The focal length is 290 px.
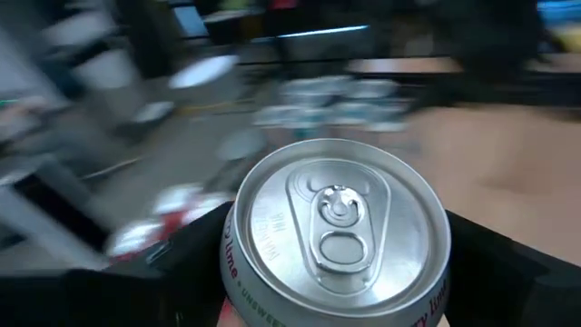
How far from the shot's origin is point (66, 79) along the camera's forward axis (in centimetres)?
294.3

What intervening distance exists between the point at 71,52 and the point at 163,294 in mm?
3747

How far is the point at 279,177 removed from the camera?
0.286 feet

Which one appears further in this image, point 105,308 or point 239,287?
point 239,287

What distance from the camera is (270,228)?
0.076 m

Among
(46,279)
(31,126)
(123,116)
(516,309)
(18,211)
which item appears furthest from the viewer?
(123,116)

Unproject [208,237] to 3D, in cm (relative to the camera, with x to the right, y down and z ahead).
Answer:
(-2.2, 1.9, 7.7)

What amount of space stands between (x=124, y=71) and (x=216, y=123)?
1.412 metres

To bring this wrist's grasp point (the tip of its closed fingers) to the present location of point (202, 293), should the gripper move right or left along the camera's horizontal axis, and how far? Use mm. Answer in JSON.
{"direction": "left", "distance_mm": 33}

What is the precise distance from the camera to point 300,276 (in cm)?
6.9

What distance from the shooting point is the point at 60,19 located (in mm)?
2759

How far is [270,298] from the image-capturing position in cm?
6.7

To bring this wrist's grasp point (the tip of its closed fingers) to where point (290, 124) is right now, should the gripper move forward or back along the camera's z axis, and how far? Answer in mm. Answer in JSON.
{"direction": "forward", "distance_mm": 336}

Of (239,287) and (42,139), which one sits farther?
(42,139)

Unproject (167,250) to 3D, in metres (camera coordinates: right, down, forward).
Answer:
(-0.029, 0.019, 0.068)

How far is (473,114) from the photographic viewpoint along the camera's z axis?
21.25 inches

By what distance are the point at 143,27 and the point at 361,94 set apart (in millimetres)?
3297

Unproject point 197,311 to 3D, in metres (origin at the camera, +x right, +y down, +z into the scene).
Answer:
(-0.024, 0.036, 0.072)

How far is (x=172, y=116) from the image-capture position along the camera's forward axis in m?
3.050

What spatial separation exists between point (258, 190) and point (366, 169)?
0.034 m

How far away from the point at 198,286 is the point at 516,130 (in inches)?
22.55

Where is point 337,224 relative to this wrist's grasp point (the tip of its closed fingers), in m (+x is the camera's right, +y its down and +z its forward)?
(0.001, -0.004, -0.033)

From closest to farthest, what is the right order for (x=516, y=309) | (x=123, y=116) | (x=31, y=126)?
(x=516, y=309) < (x=31, y=126) < (x=123, y=116)

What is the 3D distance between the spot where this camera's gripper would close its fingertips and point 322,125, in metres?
0.324

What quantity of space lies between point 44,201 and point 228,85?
2.265 meters

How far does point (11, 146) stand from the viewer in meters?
2.513
